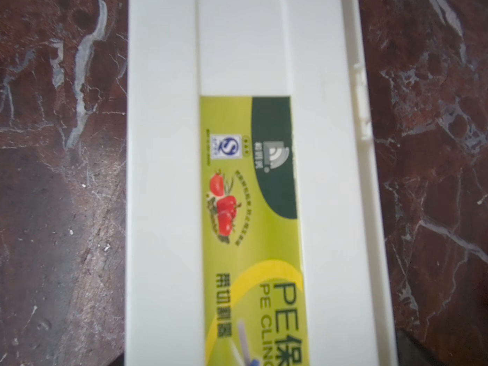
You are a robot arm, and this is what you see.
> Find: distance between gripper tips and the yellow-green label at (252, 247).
I estimate 4.3 cm.
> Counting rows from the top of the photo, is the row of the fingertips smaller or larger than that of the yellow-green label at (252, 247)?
The row number is larger for the fingertips.
